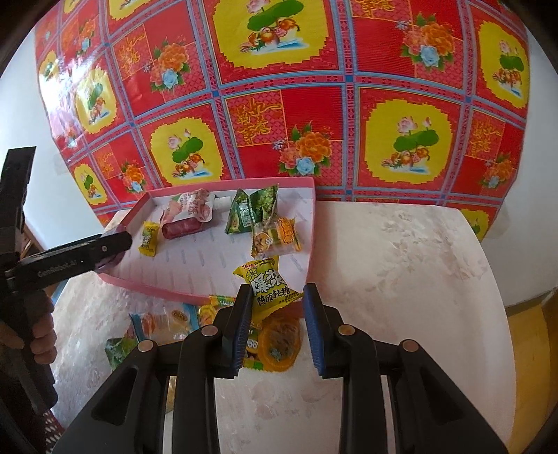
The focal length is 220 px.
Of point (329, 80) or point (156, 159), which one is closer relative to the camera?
point (329, 80)

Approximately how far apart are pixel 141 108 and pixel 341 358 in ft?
1.125

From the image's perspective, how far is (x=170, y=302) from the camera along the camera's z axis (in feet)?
0.640

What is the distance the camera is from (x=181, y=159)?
276mm

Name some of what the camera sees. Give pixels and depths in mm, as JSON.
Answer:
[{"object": "table", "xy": [401, 265], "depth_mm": 186}, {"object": "yellow candy packet", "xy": [267, 285], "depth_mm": 122}]

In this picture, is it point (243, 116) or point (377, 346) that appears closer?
point (377, 346)

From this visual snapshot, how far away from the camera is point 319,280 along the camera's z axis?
196 mm

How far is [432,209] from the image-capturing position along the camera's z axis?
238 millimetres

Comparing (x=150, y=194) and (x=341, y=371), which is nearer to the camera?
(x=341, y=371)

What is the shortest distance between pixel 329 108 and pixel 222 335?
0.748 ft

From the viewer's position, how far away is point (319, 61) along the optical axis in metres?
0.162

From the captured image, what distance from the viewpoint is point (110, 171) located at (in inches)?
11.73

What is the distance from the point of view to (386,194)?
0.858 feet

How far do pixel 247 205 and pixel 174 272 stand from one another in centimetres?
11.6

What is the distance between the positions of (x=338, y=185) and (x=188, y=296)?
0.720 ft

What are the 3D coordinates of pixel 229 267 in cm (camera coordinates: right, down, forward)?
(-5.2, 3.5, 21.9)

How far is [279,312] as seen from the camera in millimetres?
159

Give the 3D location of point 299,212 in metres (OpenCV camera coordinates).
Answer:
(0.024, -0.026, 0.262)
